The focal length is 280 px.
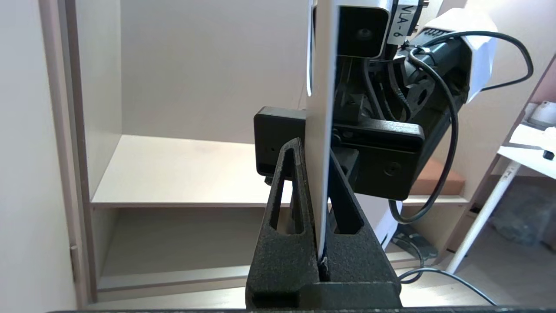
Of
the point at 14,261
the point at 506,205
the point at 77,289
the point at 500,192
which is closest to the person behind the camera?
the point at 14,261

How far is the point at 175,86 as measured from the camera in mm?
1108

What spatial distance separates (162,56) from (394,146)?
1.060 m

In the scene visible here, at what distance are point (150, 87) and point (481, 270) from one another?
182.3cm

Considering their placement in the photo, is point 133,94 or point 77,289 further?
point 133,94

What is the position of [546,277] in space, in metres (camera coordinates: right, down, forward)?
(1.519, 0.665, 1.569)

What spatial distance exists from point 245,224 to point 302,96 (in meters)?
0.670

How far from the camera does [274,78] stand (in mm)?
1208

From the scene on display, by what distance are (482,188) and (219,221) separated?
124.4cm

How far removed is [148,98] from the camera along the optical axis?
110.0cm

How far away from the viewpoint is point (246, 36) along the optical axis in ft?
3.583

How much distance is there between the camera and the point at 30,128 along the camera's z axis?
461 millimetres

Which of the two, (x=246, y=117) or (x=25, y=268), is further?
(x=246, y=117)

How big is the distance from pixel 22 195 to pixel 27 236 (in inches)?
2.85

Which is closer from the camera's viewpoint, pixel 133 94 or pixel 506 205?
pixel 133 94

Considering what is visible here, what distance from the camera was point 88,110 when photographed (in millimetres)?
662

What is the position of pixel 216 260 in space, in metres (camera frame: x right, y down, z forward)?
(-0.245, 0.410, 1.141)

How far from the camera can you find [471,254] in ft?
5.148

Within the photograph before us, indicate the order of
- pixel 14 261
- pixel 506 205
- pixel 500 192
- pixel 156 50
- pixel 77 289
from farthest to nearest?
pixel 506 205 → pixel 500 192 → pixel 156 50 → pixel 77 289 → pixel 14 261

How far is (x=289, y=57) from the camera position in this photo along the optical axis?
117.9 cm

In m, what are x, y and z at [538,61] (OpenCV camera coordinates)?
(0.978, -0.364, 1.040)

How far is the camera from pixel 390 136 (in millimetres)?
187

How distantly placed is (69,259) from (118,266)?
354 millimetres
